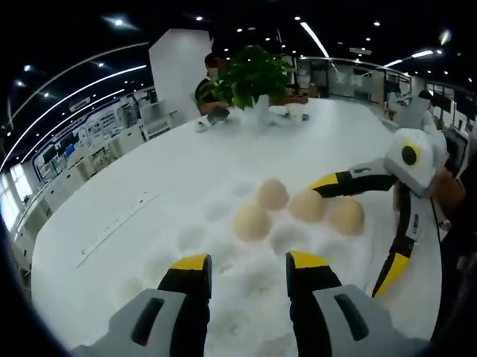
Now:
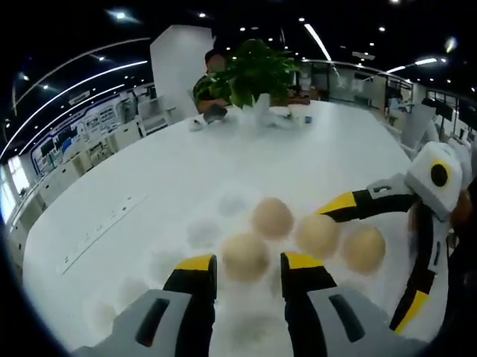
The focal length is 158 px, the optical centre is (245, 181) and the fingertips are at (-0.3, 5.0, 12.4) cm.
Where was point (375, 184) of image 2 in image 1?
[356, 167]
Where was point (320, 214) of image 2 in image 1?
[311, 190]
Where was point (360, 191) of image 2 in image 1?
[342, 172]
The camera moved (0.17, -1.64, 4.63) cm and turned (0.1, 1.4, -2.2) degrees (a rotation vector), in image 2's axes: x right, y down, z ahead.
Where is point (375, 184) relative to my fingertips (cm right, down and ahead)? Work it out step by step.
Same point in image 1: (356, 167)
Lens distortion: too large to triangulate
Depth by eye ≈ 13.7 cm
Right of the camera ≈ 15.1 cm
Down from the camera ≈ 0.4 cm
Offset = (right, down, depth) - fingertips = (15.1, 0.4, 13.7) - (-0.3, 5.0, 12.4) = (15.4, -4.6, 1.3) cm
Between the fingers? no
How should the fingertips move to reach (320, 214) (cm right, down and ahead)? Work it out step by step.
Same point in image 1: (311, 190)
Lens distortion: too large to triangulate
Depth by eye ≈ 13.6 cm
Right of the camera ≈ 7.2 cm
Down from the camera ≈ 3.2 cm
Offset = (right, down, depth) - fingertips = (7.2, 3.2, 13.6) - (-0.3, 5.0, 12.4) = (7.5, -1.8, 1.2) cm
Between the fingers? no
